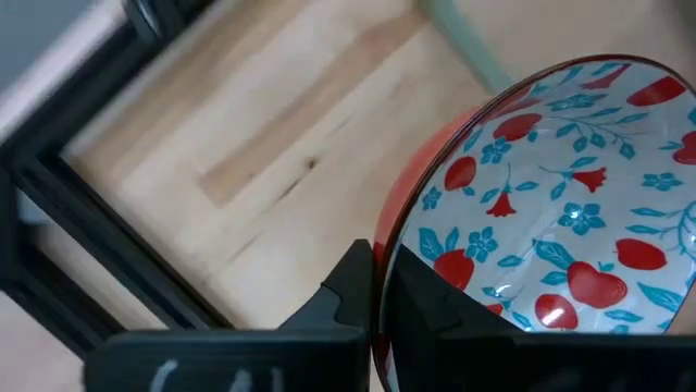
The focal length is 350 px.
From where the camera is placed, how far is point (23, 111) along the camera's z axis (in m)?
0.197

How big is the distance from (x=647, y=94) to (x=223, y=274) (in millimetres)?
234

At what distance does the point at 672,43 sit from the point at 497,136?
19.5cm

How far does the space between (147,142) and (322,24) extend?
0.426ft

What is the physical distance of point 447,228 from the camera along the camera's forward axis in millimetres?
141

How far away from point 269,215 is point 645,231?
19.3 cm

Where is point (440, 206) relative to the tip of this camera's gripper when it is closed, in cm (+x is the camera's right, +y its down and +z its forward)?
(2.5, -1.6, 2.7)

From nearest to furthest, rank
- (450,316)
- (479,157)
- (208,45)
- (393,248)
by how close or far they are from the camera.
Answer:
(450,316), (393,248), (479,157), (208,45)

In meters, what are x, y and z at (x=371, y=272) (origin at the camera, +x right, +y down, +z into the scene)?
(0.005, 0.017, 0.082)

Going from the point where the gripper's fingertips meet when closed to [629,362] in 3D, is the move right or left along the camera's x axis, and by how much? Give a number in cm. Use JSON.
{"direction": "right", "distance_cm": 1.8}

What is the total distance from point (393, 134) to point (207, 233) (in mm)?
136

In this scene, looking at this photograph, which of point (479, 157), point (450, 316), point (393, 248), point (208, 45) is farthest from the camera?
point (208, 45)

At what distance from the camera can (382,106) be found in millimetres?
223

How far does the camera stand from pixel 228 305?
235 mm

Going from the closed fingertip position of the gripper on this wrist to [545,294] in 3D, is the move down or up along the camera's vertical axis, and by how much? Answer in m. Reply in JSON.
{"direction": "down", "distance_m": 0.023}

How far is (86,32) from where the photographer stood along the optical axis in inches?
7.60

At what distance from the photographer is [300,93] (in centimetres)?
21.9

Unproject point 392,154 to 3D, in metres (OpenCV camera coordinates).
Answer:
(0.027, -0.029, 0.228)

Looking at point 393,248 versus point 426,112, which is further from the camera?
point 426,112

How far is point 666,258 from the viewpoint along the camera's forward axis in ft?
0.459

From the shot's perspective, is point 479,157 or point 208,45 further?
point 208,45

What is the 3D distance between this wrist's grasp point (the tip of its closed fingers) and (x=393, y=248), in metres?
0.023

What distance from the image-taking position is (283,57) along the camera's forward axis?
0.705 feet

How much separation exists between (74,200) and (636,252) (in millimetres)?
294

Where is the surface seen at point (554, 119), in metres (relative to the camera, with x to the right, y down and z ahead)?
(0.079, -0.031, 0.135)

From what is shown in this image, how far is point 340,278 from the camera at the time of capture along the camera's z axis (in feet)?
0.258

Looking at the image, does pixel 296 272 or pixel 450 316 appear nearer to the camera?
pixel 450 316
